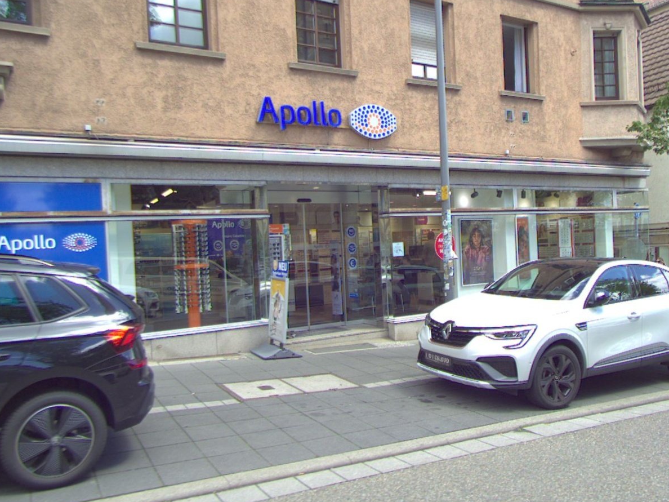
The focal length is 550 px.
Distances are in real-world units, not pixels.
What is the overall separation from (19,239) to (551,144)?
10.7 metres

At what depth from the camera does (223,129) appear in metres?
8.84

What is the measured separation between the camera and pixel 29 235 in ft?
24.7

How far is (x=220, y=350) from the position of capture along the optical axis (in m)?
8.64

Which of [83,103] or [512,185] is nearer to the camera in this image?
[83,103]

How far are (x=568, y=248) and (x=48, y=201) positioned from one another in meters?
11.1

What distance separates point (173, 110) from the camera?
849 centimetres

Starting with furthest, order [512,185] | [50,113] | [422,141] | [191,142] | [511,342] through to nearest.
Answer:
1. [512,185]
2. [422,141]
3. [191,142]
4. [50,113]
5. [511,342]

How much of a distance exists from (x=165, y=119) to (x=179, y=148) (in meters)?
0.53

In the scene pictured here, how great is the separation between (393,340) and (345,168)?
3069mm

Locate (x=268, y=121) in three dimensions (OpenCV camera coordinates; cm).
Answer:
(-110, -206, 926)

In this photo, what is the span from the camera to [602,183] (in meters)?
13.4

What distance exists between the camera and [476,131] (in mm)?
11474

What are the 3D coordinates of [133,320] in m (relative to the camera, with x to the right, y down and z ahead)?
(-1.52, 0.50, 4.23)

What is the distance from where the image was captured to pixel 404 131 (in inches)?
415

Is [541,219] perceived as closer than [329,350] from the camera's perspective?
No

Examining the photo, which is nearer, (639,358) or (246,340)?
(639,358)

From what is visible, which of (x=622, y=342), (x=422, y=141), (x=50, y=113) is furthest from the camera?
(x=422, y=141)

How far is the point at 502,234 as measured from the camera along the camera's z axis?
39.7ft

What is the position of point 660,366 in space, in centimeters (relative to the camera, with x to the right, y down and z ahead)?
(461, 156, 769)

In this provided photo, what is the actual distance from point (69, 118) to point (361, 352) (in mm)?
5328

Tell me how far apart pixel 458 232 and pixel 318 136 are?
4010 millimetres

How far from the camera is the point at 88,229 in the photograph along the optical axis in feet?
25.9
